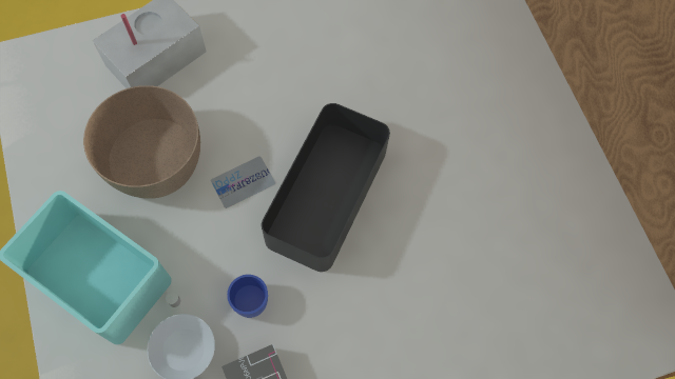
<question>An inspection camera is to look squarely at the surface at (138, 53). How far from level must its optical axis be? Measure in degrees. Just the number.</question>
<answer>90</answer>
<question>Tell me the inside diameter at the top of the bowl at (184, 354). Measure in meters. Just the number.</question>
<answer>0.089</answer>
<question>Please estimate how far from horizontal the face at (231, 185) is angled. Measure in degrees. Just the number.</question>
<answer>0</answer>
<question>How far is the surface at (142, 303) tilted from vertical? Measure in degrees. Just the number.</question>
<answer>0</answer>
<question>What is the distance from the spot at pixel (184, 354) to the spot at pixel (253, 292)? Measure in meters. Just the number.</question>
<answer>0.127</answer>
